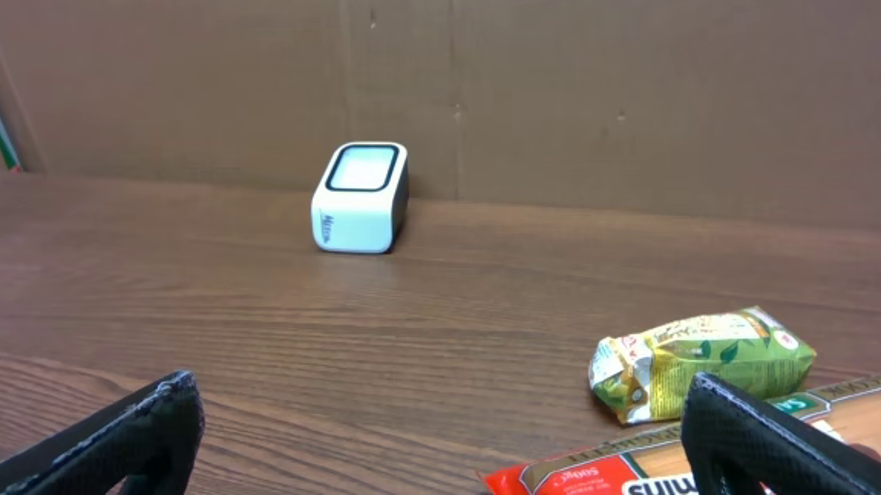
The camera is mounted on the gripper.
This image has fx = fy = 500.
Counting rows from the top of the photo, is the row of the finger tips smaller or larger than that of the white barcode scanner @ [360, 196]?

Larger.

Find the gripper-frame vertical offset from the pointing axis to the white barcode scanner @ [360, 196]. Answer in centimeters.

Down 12.7 centimeters.

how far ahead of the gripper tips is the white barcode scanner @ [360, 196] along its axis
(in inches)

Approximately 16.2 inches.

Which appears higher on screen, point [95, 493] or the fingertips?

The fingertips.

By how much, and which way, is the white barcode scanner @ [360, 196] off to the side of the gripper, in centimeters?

Left 8.6 centimeters.

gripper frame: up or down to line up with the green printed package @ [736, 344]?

Down.

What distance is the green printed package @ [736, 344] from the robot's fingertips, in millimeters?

Approximately 290 millimeters.

